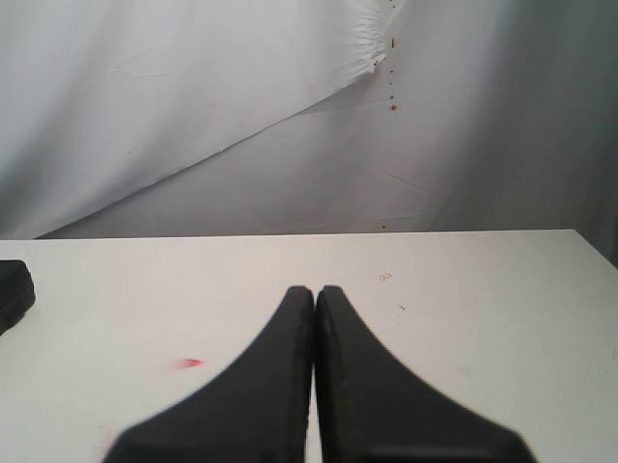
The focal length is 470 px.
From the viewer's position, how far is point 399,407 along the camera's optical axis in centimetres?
6.4

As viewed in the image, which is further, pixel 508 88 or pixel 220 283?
pixel 508 88

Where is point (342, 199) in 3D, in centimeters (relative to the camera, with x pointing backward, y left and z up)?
(-98.6, -7.1, 2.8)

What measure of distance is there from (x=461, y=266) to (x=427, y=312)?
11.6 cm

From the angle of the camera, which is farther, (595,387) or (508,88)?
(508,88)

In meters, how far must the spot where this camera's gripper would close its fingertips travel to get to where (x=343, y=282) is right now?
0.474

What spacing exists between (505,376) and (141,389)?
1.074 feet

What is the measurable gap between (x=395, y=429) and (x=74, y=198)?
1049 millimetres

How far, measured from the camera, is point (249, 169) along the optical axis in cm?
96.6

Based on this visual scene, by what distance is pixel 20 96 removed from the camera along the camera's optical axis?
0.897 meters

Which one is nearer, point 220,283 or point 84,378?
point 84,378

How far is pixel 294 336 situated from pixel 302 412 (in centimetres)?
2.5

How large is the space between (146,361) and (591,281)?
1.658 ft

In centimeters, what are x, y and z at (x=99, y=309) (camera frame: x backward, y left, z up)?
(-55.7, 24.1, -11.2)

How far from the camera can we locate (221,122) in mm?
922

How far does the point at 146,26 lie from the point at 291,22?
0.844 ft

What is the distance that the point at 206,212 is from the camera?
1007 millimetres

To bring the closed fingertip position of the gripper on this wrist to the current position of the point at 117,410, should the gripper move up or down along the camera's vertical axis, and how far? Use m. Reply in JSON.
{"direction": "down", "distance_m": 0.136}

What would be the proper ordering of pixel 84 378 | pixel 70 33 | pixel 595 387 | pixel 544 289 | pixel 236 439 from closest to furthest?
pixel 236 439 → pixel 595 387 → pixel 84 378 → pixel 544 289 → pixel 70 33

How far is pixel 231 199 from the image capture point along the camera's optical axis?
3.257 feet

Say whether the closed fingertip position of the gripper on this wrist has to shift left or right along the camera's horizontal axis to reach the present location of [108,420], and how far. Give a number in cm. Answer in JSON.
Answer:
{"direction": "left", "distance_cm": 16.8}

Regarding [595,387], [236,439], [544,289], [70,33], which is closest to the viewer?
[236,439]

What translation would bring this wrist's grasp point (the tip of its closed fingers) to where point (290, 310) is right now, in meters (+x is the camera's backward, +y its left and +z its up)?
(0.020, 0.005, 0.013)

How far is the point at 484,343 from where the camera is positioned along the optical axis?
471 millimetres

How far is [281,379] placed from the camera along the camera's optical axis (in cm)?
7.3

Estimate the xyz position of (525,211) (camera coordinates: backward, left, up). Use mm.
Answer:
(-984, -447, 1)

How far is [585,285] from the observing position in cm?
56.0
